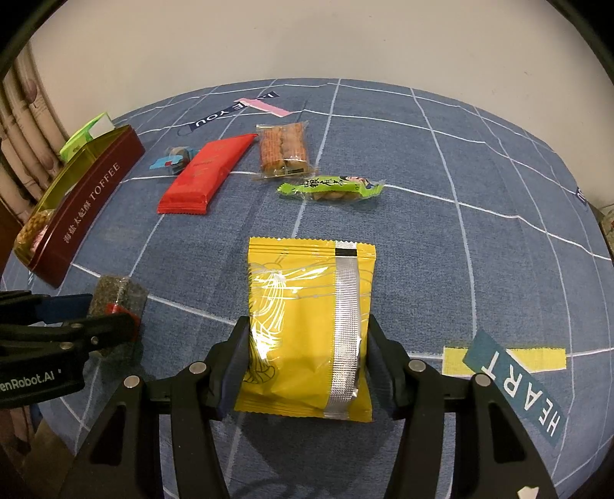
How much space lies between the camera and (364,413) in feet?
0.302

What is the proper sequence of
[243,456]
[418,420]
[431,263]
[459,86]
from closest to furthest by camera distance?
1. [418,420]
2. [243,456]
3. [431,263]
4. [459,86]

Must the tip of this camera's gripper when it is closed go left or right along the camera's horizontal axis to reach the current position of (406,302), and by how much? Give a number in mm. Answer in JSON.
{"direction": "right", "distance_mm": 58}

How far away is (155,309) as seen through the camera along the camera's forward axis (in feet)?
0.444

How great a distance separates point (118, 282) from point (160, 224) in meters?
0.072

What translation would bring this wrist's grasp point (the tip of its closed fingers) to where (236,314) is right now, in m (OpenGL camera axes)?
(-0.042, 0.006, -0.002)

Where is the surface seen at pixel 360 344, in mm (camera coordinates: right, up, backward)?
(24, -37, -99)

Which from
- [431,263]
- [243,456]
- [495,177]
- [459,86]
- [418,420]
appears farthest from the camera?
[459,86]

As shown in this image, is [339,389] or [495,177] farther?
[495,177]

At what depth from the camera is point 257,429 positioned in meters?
0.097

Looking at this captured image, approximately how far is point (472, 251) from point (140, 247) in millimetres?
264

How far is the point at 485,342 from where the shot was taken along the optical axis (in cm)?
10.8

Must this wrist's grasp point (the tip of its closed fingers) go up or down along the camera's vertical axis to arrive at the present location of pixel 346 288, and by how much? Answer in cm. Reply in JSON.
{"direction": "up", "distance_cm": 2.3}

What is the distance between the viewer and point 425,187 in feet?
0.573

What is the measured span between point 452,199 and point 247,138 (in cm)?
20.0

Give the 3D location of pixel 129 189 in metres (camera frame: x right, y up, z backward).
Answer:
(-0.211, 0.086, -0.214)

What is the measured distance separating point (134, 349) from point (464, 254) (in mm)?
239

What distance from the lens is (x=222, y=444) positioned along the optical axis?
0.093 metres

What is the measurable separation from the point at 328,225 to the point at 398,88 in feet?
1.087

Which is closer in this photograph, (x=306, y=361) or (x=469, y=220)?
(x=306, y=361)

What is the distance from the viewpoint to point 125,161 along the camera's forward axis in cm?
22.7

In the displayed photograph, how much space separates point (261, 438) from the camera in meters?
0.095

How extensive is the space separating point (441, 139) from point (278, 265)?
9.43 inches

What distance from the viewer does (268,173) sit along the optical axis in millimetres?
180

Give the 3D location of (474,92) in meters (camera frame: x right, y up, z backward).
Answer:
(0.301, 0.303, -0.257)

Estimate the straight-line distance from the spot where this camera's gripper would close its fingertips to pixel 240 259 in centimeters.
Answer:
6.2
